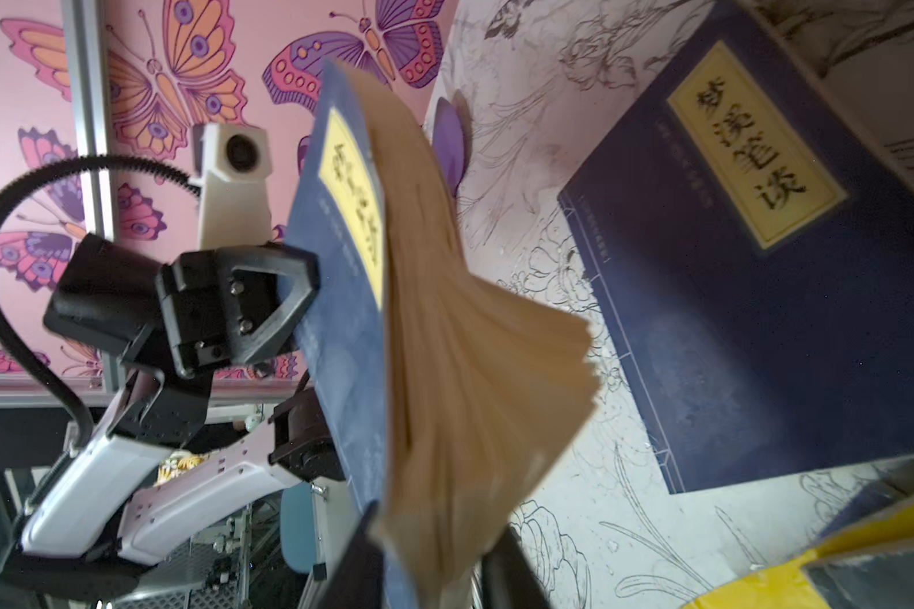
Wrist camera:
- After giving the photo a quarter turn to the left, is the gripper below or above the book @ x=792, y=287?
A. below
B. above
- A.
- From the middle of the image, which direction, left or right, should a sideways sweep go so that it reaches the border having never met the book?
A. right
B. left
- B.
